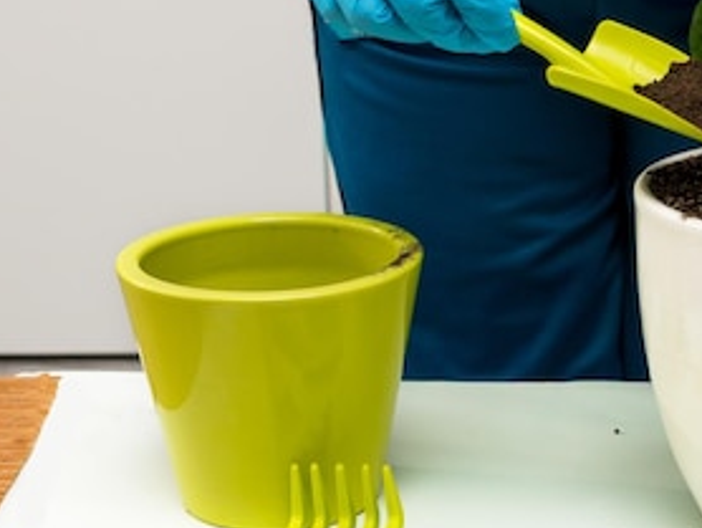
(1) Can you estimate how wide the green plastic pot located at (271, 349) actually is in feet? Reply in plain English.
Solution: That'd be about 0.5 feet.
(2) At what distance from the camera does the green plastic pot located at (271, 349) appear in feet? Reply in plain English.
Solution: 4.1 feet, roughly.
